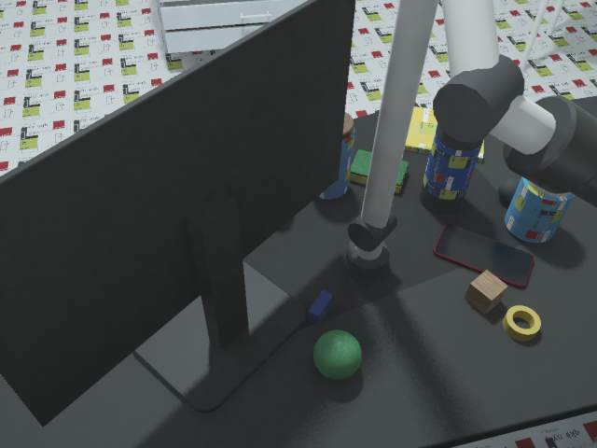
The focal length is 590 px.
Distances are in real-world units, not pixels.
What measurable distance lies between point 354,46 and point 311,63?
7.369 feet

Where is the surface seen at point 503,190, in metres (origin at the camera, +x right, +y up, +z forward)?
(0.358, 0.058, 1.028)

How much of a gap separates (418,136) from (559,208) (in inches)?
12.58

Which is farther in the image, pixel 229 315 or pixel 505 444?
pixel 505 444

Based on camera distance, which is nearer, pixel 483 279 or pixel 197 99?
pixel 197 99

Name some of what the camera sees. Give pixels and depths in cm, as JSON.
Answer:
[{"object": "block", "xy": [320, 307], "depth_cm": 86.9}, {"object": "ball", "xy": [337, 355], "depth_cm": 77.8}, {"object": "cube", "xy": [485, 291], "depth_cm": 87.6}]

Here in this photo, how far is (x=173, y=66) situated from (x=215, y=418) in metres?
2.174

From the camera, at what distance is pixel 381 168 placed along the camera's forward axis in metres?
0.767

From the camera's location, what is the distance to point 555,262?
965mm

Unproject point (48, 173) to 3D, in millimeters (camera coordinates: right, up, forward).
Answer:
(-200, 41, 469)

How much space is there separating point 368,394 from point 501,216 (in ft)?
1.379

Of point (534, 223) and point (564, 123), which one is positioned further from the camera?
point (534, 223)

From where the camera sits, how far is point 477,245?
3.199ft

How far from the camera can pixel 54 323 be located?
56.9 cm

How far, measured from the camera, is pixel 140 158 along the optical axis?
0.542 metres

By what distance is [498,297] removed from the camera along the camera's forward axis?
885mm

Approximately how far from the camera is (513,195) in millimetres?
1021

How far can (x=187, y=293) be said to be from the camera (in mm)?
734
